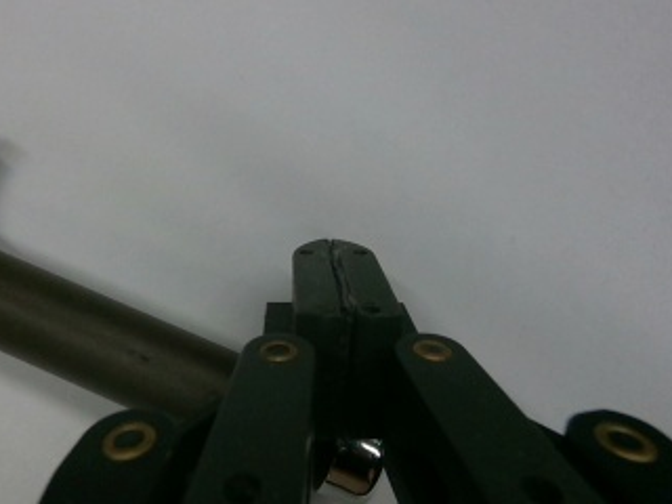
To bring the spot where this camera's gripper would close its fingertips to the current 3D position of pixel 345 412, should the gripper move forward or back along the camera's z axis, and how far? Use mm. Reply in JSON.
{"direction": "back", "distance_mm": 34}

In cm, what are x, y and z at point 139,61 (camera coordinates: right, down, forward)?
(-5.8, -5.6, 12.9)

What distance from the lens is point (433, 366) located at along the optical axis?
0.226 feet

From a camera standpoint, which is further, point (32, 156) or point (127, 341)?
point (32, 156)

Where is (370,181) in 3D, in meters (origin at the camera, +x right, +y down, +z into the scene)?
(0.010, -0.020, 0.132)

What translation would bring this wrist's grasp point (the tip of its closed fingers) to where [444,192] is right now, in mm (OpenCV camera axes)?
(33, -24, 23)

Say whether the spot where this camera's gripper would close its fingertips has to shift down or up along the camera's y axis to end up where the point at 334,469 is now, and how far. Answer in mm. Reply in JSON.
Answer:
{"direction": "down", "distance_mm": 32}

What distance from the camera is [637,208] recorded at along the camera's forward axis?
0.492 feet

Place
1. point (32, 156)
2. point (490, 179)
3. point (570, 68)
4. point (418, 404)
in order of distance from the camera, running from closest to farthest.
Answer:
point (418, 404) < point (32, 156) < point (490, 179) < point (570, 68)

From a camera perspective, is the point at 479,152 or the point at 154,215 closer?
the point at 154,215

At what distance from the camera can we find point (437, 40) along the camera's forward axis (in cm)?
15.6

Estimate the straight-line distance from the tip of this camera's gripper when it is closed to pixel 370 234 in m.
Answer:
0.021

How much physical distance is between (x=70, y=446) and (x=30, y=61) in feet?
0.343

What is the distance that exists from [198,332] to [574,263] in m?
0.107

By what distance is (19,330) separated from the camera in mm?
86

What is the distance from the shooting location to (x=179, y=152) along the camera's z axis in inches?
4.80

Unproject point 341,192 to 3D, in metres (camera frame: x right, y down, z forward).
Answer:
(0.001, -0.017, 0.129)

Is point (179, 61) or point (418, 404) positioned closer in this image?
point (418, 404)

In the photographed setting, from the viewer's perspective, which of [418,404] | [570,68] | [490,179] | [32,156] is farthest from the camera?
[570,68]

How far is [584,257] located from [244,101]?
0.109m

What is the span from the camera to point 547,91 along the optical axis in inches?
6.26

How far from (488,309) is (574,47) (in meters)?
0.107

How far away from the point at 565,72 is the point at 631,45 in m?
0.034

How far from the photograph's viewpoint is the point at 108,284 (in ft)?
0.348

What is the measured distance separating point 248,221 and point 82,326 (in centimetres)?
5.2

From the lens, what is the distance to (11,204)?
0.107 meters

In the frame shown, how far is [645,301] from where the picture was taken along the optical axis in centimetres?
13.9
